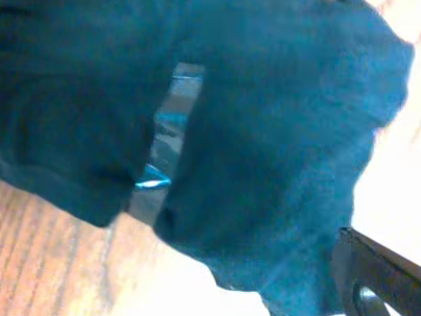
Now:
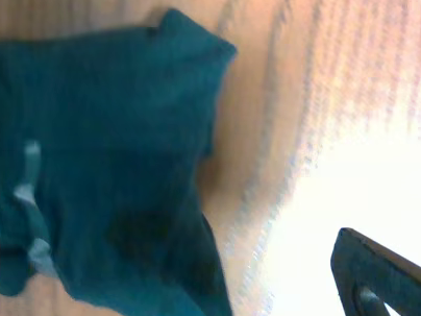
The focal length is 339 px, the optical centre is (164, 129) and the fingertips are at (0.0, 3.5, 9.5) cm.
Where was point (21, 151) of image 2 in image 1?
[171, 72]
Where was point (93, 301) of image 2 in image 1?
[194, 255]
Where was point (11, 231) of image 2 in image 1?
[129, 153]
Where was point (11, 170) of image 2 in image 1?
[155, 89]
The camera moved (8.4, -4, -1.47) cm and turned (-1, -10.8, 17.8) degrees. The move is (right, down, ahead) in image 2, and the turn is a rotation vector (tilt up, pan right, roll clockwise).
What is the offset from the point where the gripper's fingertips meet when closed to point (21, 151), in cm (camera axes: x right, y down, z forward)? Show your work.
Match in image 1: (171, 72)
Lens distortion: small
Without the rotation = (171, 72) rotated by (1, 10.8, -17.8) degrees = (216, 56)
Shift in x = 216 - 21 = 195 px
Pixels from centre = 216 - 164 = 52 px
Depth = (focal length * move right - pixels from centre * move ahead) / shift = (339 * 8.4 - 52 * (-1.47)) / 195 = (2847.6 - (-76.44)) / 195 = 2924.04 / 195 = 15.0 cm
Right of the camera = (x - centre x) * depth / focal length = (21 - 164) * 15.0 / 339 = -6.3 cm
Down from the camera = (y - centre y) * depth / focal length = (151 - 129) * 15.0 / 339 = 1.0 cm
From the fingertips = (right, down, depth) - fingertips = (-6.3, 1.0, 15.0) - (0.0, 3.5, 9.5) = (-6.3, -2.5, 5.5) cm
Between the fingers? no
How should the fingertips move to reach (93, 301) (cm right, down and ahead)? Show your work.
Match in image 1: (194, 255)
Lens distortion: small
Without the rotation = (194, 255) rotated by (1, 10.8, -17.8) degrees = (297, 228)
Shift in x = 297 - 93 = 204 px
Pixels from centre = 297 - 164 = 133 px
Depth = (focal length * move right - pixels from centre * move ahead) / shift = (339 * 8.4 - 133 * (-1.47)) / 204 = (2847.6 - (-195.51)) / 204 = 3043.11 / 204 = 14.9 cm
Right of the camera = (x - centre x) * depth / focal length = (93 - 164) * 14.9 / 339 = -3.1 cm
Down from the camera = (y - centre y) * depth / focal length = (301 - 129) * 14.9 / 339 = 7.6 cm
From the fingertips = (right, down, depth) - fingertips = (-3.1, 7.6, 14.9) - (0.0, 3.5, 9.5) = (-3.1, 4.1, 5.4) cm
Between the fingers? no
